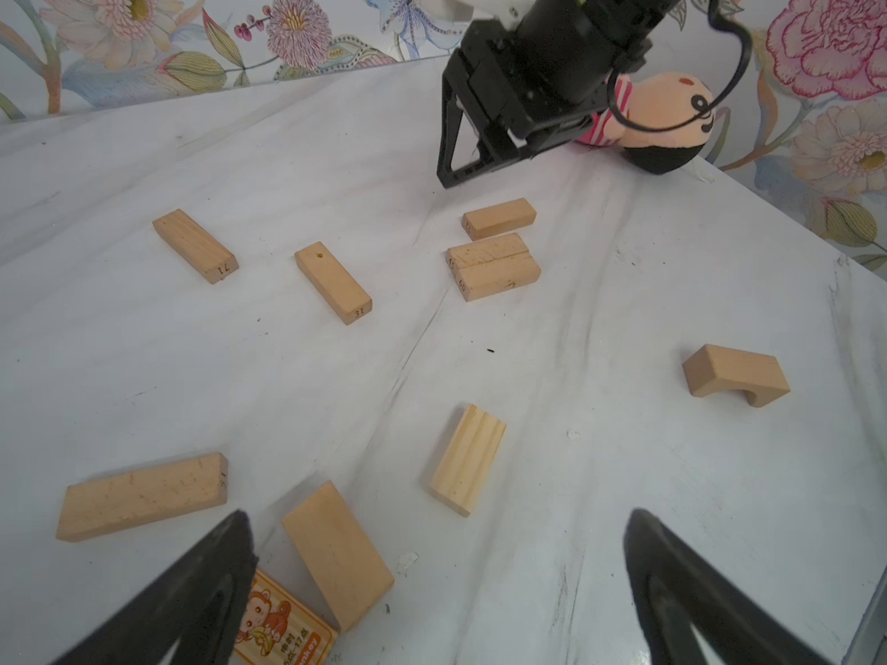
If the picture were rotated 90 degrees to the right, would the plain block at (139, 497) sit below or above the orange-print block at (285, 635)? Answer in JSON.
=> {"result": "above"}
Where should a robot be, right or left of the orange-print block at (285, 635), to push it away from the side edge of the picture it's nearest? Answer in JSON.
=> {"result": "left"}
